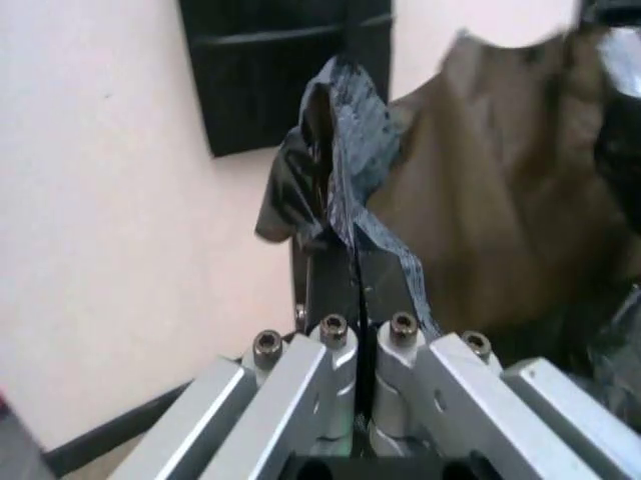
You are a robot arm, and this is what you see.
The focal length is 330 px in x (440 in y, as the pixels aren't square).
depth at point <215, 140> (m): 0.478
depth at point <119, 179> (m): 0.465
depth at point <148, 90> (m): 0.435
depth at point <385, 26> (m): 0.490
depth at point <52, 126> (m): 0.408
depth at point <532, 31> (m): 0.660
